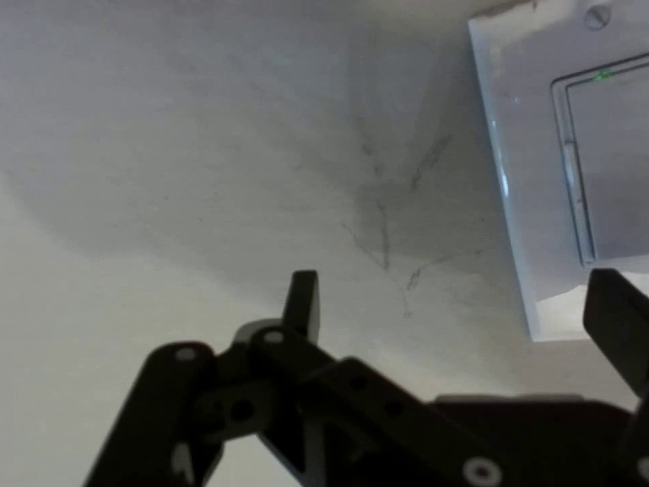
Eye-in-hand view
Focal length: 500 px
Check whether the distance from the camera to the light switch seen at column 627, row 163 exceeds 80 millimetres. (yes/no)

Yes.

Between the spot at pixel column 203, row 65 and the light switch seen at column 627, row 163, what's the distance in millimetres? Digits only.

177

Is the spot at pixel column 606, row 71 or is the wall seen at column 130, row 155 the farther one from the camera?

wall seen at column 130, row 155

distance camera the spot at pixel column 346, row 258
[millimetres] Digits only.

220

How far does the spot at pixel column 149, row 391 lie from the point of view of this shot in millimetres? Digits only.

99

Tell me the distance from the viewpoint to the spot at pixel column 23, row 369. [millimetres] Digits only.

347

